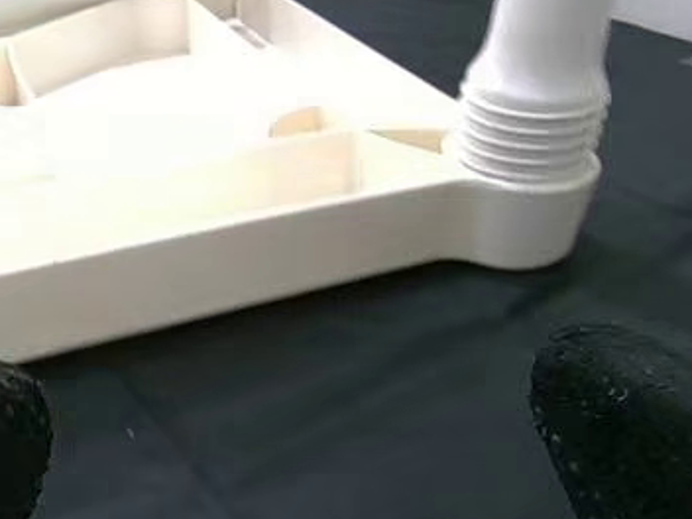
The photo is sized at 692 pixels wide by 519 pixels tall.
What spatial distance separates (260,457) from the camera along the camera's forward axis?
8.10 inches

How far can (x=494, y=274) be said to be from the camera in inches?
11.29

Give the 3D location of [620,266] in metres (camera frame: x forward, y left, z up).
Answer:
(0.295, -0.094, -0.003)

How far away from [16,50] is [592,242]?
28.3 cm

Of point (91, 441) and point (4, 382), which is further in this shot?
point (91, 441)

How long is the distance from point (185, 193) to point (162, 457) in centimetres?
10.6

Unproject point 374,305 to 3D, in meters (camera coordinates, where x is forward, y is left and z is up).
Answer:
(0.266, -0.008, -0.015)

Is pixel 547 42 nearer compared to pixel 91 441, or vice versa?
pixel 91 441

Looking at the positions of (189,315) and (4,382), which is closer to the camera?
(4,382)

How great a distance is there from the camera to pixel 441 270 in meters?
0.286

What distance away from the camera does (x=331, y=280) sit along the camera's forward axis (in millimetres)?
270

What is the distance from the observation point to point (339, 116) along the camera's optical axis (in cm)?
33.3

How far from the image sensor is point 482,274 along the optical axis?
0.939ft

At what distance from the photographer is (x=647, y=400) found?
84mm

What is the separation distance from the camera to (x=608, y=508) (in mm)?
89

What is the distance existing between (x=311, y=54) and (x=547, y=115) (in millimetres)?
168

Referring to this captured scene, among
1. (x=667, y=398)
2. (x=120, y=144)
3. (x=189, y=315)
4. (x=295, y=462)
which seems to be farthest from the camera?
(x=120, y=144)

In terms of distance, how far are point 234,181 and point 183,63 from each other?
169mm

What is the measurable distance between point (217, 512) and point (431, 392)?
0.241 ft

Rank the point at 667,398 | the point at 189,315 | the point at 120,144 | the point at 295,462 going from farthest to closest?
the point at 120,144
the point at 189,315
the point at 295,462
the point at 667,398

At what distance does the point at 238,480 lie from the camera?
198mm

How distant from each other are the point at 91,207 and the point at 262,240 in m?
0.060

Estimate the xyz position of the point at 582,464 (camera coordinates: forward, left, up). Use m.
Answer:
(0.093, -0.026, -0.023)
